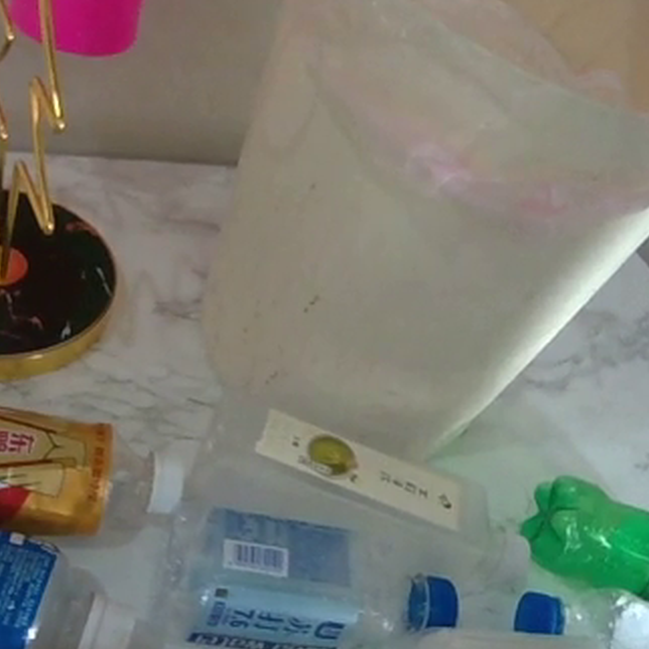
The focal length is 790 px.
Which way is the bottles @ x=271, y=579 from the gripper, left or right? Left, no doubt.
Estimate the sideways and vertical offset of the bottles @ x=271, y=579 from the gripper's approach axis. Shift 3.2 cm left and 25.8 cm down.
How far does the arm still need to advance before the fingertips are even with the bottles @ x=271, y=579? 18.3 cm forward.
